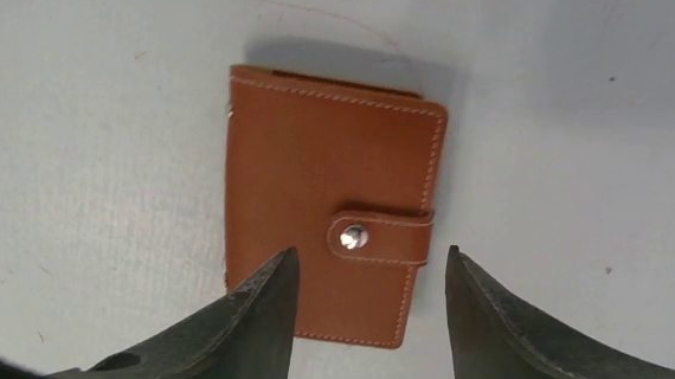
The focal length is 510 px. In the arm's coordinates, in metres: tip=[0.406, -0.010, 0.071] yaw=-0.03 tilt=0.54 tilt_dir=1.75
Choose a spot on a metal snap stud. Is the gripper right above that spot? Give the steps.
Metal snap stud: at (355, 235)
Spot straight below the gripper: (383, 212)
Gap right in the image ~ -0.011 m
Gap up in the image ~ -0.009 m
Image right, in the arm's axes = (cos(yaw), sin(yaw)) = (cos(-0.03), sin(-0.03)) = (1.000, -0.030)
Image up, in the arm's axes = (-sin(yaw), cos(yaw)) = (0.030, 1.000)
Move = gap right * image right + gap up * image up = -0.011 * (1.000, -0.030) + (-0.009) * (0.030, 1.000) = (-0.011, -0.009) m
Goal = tip + move = (0.406, -0.010) + (-0.011, -0.009) = (0.395, -0.019) m
Length of the move = sqrt((-0.011)**2 + (-0.009)**2) = 0.014 m
Lined up (within 0.02 m)? 0.014 < 0.02, so yes
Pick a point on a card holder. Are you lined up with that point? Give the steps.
Card holder: at (335, 142)
Spot straight below the gripper: (383, 212)
Gap right in the image ~ -0.018 m
Gap up in the image ~ 0.024 m
Image right, in the arm's axes = (cos(yaw), sin(yaw)) = (cos(-0.03), sin(-0.03)) = (1.000, -0.030)
Image up, in the arm's axes = (-sin(yaw), cos(yaw)) = (0.030, 1.000)
Move = gap right * image right + gap up * image up = -0.018 * (1.000, -0.030) + 0.024 * (0.030, 1.000) = (-0.017, 0.025) m
Goal = tip + move = (0.406, -0.010) + (-0.017, 0.025) = (0.389, 0.015) m
Length of the move = sqrt((-0.017)**2 + 0.025**2) = 0.030 m
Lined up (within 0.02 m)? 0.030 >= 0.02, so no
